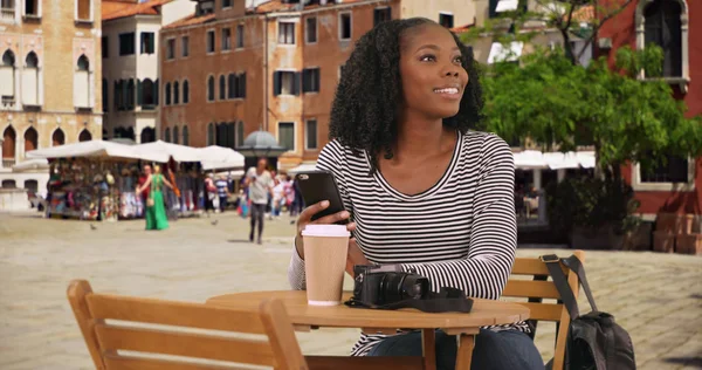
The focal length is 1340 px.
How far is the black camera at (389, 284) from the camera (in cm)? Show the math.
Opposite edges: (354, 278), (429, 291)
True span ≈ 17.0 cm
Span in pixels = √((429 - 354)² + (291 - 278)²) = 76 px
Distance from the camera = focal length × true span / span in pixels = 1340 × 17.0 / 76 = 299.7 cm
